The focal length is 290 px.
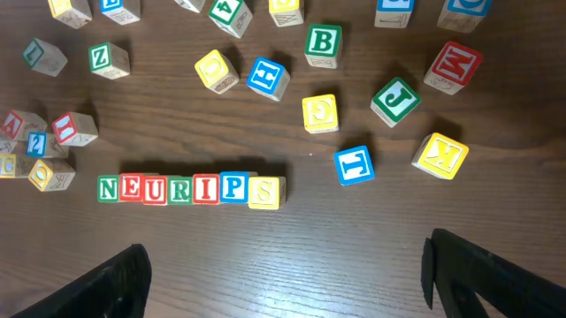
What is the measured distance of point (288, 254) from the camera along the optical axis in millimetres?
294

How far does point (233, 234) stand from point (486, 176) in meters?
0.25

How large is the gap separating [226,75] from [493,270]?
0.27 metres

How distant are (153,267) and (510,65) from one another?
1.373 feet

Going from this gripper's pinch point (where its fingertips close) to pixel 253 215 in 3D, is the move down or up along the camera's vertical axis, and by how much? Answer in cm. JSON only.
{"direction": "down", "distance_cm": 2.6}

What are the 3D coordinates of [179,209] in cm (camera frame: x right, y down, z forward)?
(-11.5, 6.0, 32.7)

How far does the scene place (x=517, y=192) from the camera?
0.25 metres

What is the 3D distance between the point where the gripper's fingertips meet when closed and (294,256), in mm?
209

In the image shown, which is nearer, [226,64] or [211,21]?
[226,64]

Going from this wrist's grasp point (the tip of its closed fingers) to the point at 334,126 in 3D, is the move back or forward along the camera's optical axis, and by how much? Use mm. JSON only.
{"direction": "forward", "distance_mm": 164}

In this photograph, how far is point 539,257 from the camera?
24.0 centimetres

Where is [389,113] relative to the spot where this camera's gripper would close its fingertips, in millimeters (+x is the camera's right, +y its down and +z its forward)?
(95, -73, 152)

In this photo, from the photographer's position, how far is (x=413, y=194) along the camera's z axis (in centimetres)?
26.7

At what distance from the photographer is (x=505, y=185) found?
0.25 m

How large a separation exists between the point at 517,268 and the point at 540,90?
26.2 centimetres

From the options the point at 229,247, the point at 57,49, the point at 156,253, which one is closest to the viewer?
the point at 229,247

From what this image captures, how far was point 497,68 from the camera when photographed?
254 mm

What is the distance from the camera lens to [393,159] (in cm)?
27.3

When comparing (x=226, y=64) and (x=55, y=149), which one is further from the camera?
(x=55, y=149)

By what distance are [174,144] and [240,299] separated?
7.39 inches

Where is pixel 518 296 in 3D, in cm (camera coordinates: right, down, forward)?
(5.1, 2.9, 6.0)

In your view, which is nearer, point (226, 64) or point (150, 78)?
point (226, 64)

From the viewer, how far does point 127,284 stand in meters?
0.08

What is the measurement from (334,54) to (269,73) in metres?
0.06

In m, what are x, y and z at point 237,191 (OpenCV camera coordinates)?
(-0.041, 0.033, 0.279)

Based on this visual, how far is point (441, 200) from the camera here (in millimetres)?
261

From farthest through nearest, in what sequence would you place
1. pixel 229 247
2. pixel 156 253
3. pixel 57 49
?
pixel 57 49 → pixel 156 253 → pixel 229 247
